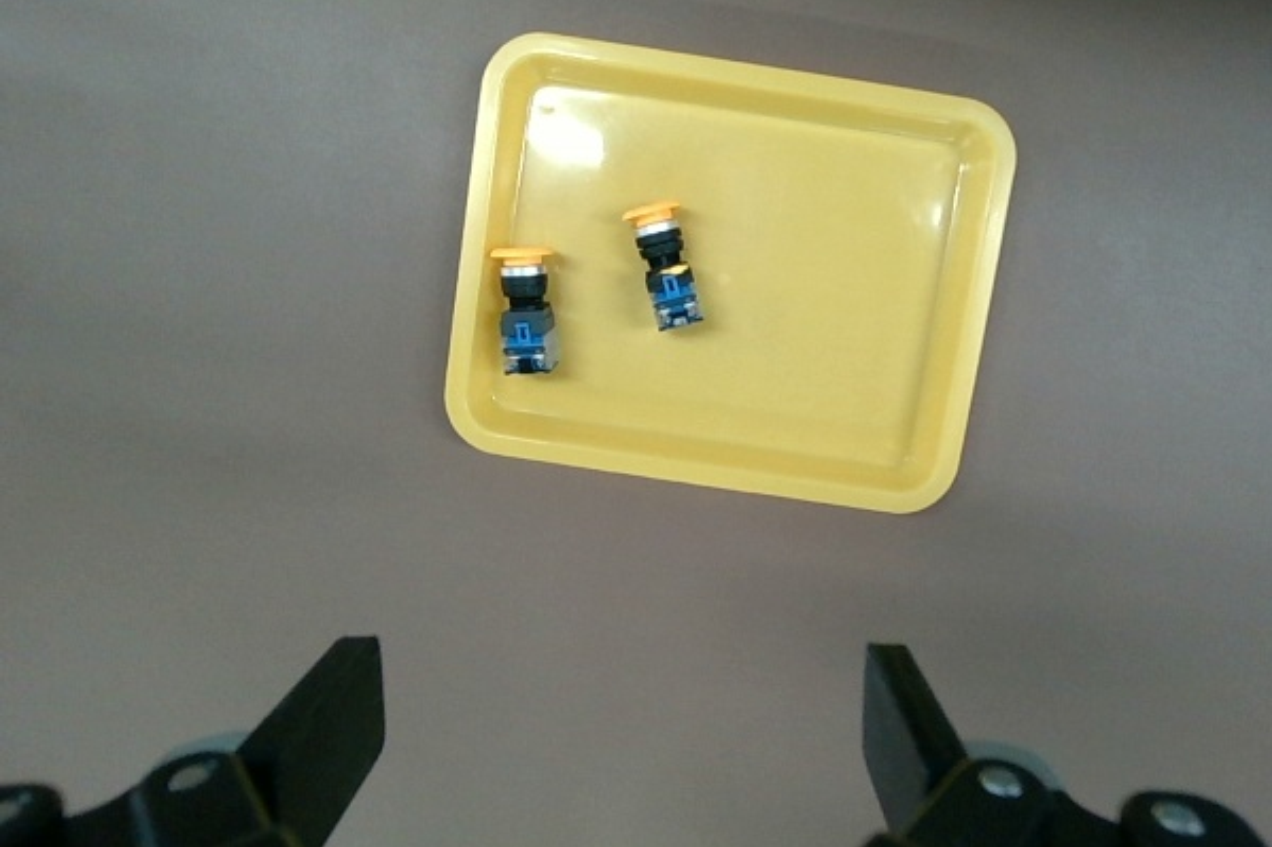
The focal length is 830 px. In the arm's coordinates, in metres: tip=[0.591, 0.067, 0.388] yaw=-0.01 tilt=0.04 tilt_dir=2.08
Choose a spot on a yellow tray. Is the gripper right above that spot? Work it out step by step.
Yellow tray: at (841, 215)
Spot straight below the gripper: (675, 403)
Error right in the image ≈ 0.112 m
Error up in the image ≈ 0.123 m
Image right, in the arm's axes = (cos(yaw), sin(yaw)) = (cos(-0.01), sin(-0.01)) = (1.000, -0.010)
Image up, in the arm's axes = (-sin(yaw), cos(yaw)) = (0.010, 1.000)
Move = error right * image right + error up * image up = 0.112 * (1.000, -0.010) + 0.123 * (0.010, 1.000) = (0.113, 0.122) m
Goal = tip + move = (0.591, 0.067) + (0.113, 0.122) = (0.704, 0.189) m
Distance to move = sqrt(0.113^2 + 0.122^2) = 0.166 m
Lined up (within 0.02 m)? 0.166 >= 0.02, so no
